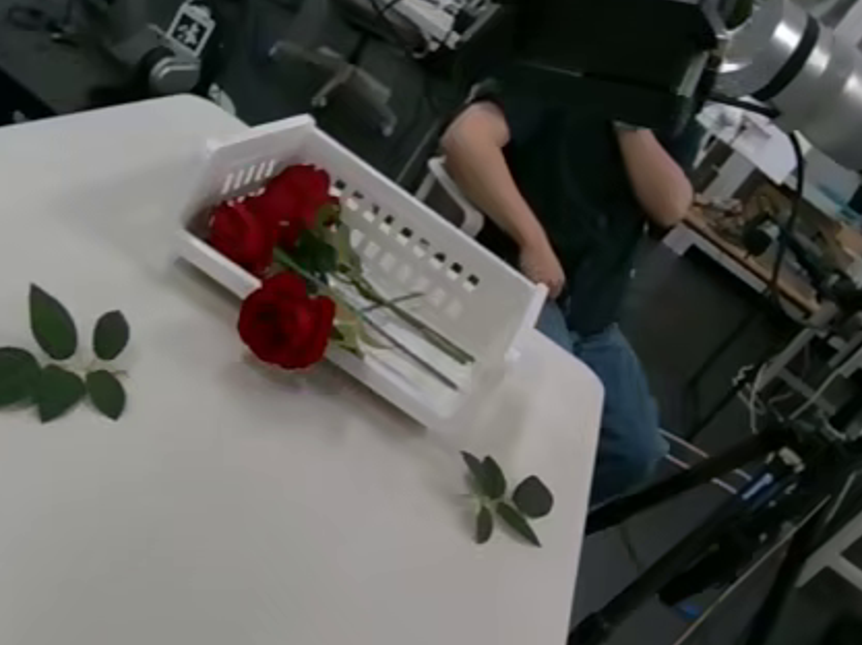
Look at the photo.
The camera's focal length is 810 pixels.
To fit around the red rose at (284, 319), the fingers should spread 8.4 cm.
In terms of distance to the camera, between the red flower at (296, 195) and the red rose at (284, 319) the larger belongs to the red flower.
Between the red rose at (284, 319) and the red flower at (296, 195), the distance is 22.0 cm.
